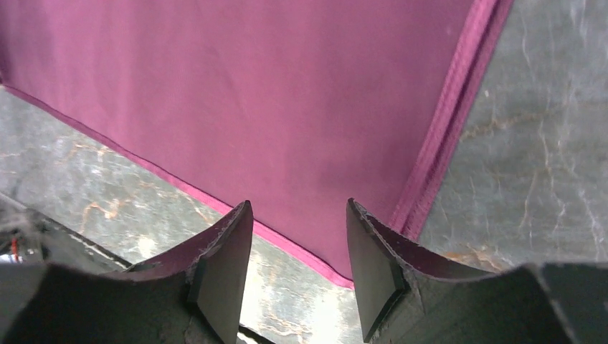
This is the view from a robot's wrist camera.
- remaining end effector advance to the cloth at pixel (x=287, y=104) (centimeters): 6
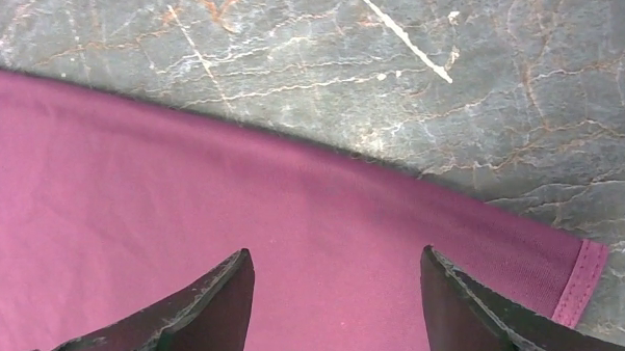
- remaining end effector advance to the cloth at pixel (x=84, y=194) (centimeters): 10
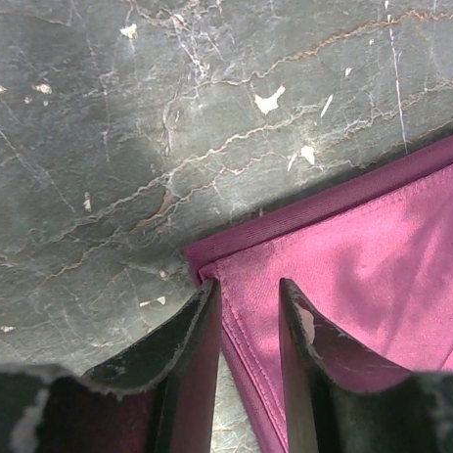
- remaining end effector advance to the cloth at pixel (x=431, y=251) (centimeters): 4
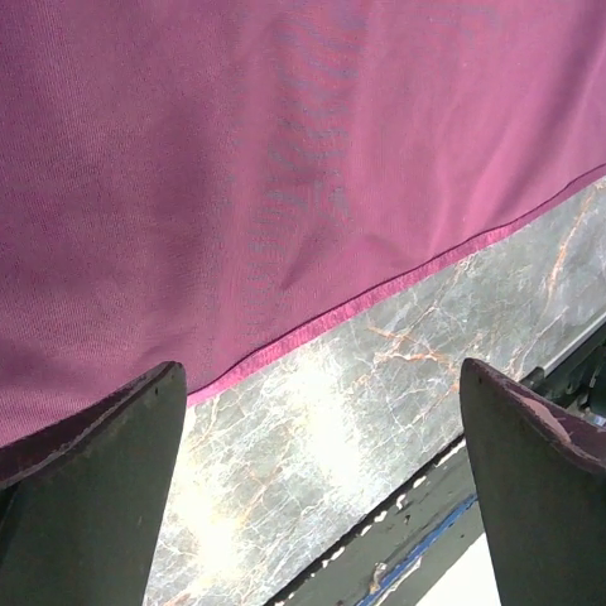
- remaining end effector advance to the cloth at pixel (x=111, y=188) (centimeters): 4
